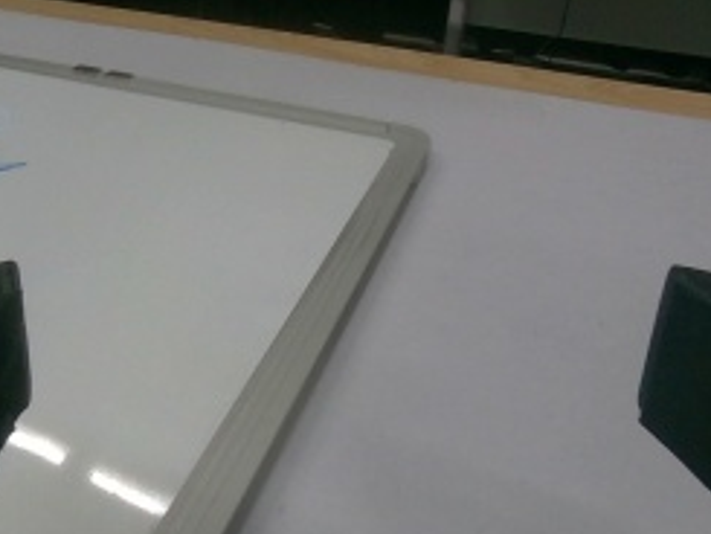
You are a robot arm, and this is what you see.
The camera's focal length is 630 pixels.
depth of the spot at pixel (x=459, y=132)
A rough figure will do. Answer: 14 in.
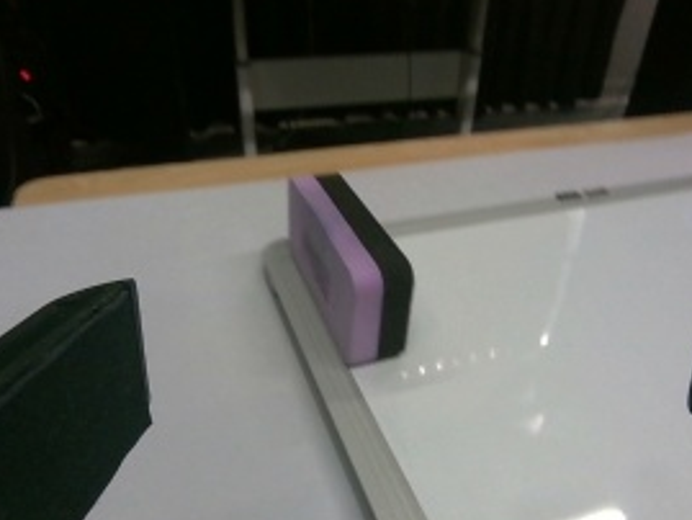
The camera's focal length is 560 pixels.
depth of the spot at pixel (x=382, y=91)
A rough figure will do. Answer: 75 in.
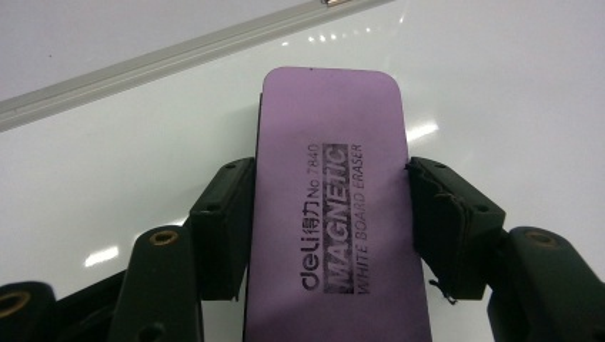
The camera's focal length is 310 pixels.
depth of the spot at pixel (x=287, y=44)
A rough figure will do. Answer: 6 in.
